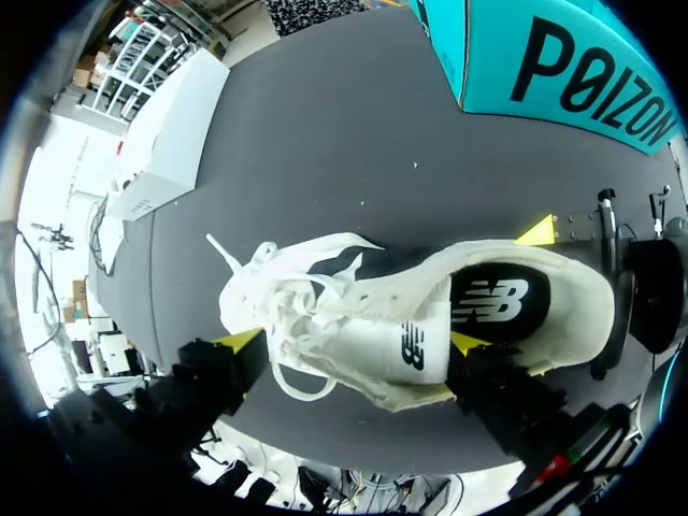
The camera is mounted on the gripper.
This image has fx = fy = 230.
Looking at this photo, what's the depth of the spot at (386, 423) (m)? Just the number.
0.179
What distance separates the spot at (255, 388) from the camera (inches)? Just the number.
9.2
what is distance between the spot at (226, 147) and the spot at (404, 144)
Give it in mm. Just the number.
257
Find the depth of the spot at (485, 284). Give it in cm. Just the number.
13.0
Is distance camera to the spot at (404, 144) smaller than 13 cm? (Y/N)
N.
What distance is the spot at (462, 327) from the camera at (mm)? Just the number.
135
